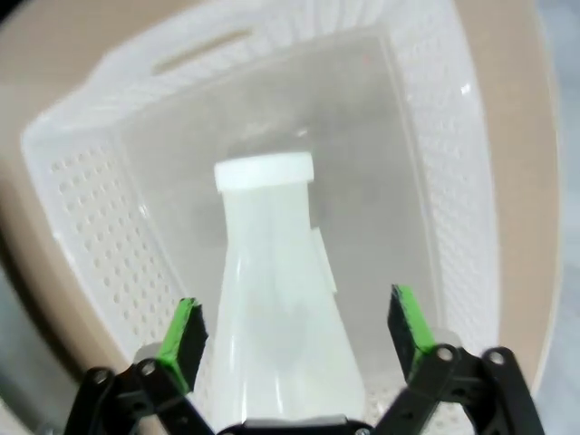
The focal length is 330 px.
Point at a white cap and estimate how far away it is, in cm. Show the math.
Position in the image: (288, 168)
Edge pixels: (215, 177), (312, 165)
Apparent size = √((312 − 215)² + (177 − 165)²) = 98 px
Actual size ≈ 4.9 cm
Depth = focal length × actual size ÷ apparent size = 330 × 4.9 ÷ 98 = 16.5 cm
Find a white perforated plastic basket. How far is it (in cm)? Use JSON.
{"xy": [121, 156], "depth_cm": 20.2}
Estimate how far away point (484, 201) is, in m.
0.127
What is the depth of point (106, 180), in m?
0.188
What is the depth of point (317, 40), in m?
0.171
